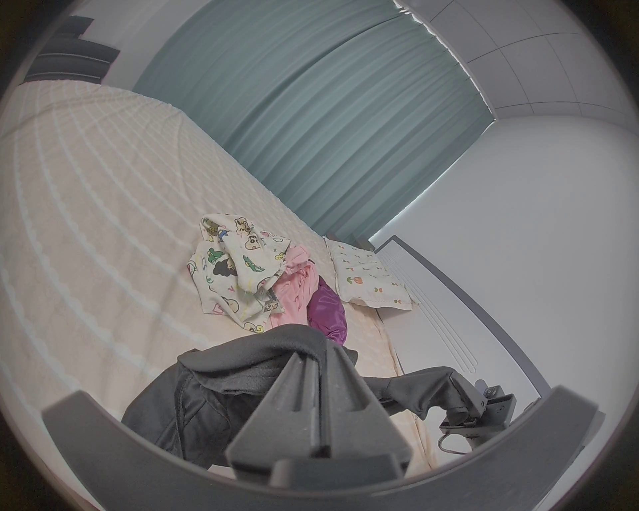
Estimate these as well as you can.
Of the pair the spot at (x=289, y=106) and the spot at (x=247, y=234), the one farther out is the spot at (x=289, y=106).
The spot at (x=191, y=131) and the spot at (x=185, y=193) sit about 78 cm from each other.
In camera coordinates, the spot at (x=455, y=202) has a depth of 107 cm.
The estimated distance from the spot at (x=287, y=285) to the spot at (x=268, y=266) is 12 cm.
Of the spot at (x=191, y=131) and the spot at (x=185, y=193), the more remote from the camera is the spot at (x=191, y=131).
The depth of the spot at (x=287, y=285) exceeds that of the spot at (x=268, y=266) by 11 cm.
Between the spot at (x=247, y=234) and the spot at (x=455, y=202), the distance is 143 cm.
